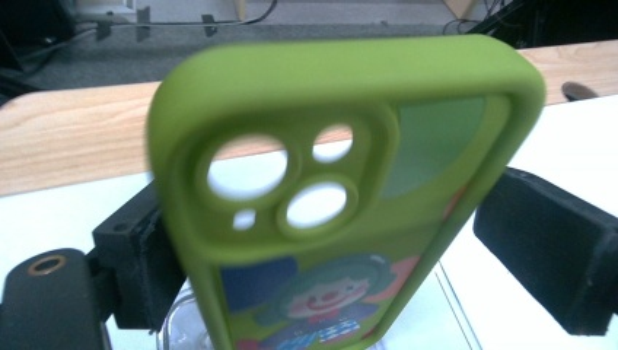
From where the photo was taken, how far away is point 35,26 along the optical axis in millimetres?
1101

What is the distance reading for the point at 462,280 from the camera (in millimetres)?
202

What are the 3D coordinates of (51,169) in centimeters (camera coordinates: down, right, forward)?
(-0.4, -16.6, 20.3)

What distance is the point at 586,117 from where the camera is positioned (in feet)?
1.014

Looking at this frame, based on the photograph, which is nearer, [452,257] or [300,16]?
[452,257]

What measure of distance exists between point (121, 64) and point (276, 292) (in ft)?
4.576

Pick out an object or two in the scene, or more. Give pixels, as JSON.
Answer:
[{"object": "phone case", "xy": [350, 212]}]

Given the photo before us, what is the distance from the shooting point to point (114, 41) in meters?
1.258

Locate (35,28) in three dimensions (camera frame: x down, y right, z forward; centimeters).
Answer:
(-51.5, -95.9, 110.3)

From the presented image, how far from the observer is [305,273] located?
0.289 ft

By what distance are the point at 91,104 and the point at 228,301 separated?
226 mm

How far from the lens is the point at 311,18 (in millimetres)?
1489

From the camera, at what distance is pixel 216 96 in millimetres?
45

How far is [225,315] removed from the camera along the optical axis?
8.7cm

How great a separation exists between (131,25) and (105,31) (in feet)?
0.341

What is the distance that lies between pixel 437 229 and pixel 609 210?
26.6cm

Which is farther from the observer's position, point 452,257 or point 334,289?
point 452,257

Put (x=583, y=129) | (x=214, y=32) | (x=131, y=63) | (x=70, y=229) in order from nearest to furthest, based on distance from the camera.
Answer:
1. (x=70, y=229)
2. (x=583, y=129)
3. (x=131, y=63)
4. (x=214, y=32)
